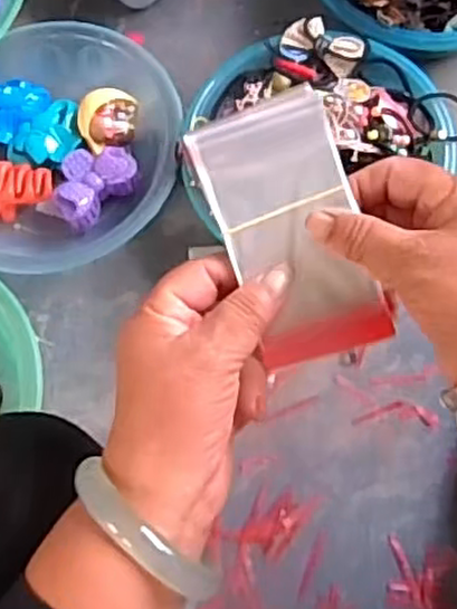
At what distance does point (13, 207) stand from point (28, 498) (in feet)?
1.113

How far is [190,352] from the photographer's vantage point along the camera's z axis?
1.075 feet

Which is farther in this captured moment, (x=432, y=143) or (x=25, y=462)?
(x=432, y=143)

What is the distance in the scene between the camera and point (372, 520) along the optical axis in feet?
2.654

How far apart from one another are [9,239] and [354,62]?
13.63 inches

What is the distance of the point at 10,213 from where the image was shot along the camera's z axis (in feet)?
2.324

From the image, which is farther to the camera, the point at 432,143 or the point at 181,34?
the point at 181,34

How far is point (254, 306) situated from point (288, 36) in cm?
39.1

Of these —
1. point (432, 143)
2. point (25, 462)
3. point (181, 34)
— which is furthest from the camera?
point (181, 34)

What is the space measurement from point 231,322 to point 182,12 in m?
0.530

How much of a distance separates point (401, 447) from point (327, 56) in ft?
1.346

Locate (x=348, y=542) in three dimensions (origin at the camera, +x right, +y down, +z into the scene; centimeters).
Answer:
(11.6, 22.7, 80.3)

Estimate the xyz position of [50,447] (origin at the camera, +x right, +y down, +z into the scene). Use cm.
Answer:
(-10.2, 7.9, 45.4)

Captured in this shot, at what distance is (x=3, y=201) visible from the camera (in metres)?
0.675

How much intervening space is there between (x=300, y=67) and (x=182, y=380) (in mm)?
406

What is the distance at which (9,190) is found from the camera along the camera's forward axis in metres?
0.674

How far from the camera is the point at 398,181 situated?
0.343 meters

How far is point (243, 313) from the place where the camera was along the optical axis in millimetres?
340

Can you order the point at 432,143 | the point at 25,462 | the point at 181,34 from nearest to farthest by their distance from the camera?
the point at 25,462
the point at 432,143
the point at 181,34

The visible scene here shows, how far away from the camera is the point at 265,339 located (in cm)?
37.0

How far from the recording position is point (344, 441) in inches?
32.56

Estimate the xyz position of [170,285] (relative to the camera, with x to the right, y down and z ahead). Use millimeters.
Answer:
(-27, -10, 354)
